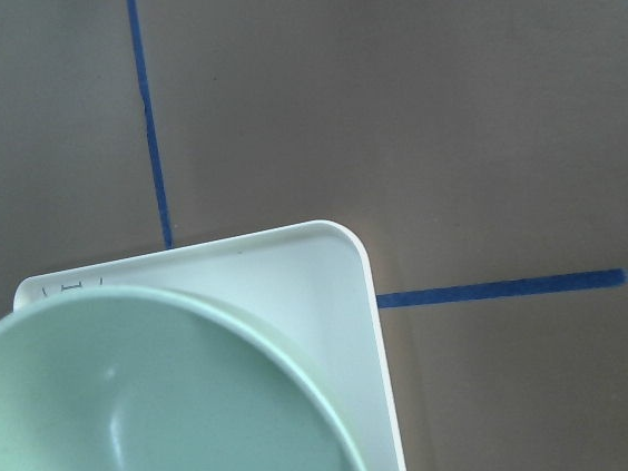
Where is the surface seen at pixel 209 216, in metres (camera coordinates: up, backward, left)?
(0.015, -0.414, 0.083)

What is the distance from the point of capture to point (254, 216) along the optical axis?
39.3cm

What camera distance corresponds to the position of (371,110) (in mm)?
345

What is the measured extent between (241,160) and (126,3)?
0.18 metres

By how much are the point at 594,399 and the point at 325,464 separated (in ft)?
0.62

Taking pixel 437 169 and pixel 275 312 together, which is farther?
pixel 275 312

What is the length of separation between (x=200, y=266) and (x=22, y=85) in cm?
28.5

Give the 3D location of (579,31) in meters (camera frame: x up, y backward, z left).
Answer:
(0.115, -0.285, -0.150)

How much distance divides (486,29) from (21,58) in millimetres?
451

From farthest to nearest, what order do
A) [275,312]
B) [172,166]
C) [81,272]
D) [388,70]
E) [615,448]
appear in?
1. [81,272]
2. [172,166]
3. [275,312]
4. [388,70]
5. [615,448]

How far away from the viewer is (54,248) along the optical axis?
1.655 ft

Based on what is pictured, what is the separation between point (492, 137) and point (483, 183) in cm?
2.8

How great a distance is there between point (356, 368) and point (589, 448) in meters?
0.15

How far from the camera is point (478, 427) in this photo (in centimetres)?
32.1

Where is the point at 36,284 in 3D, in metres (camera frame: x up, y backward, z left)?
(-0.048, -0.510, 0.271)

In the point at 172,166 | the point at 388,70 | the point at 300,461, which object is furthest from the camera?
the point at 172,166

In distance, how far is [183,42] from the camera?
419 mm

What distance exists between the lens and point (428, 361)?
334 mm

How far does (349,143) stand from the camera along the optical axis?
1.162 ft

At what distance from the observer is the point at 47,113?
0.50 metres

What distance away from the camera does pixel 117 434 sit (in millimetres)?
193

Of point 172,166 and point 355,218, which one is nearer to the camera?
point 355,218
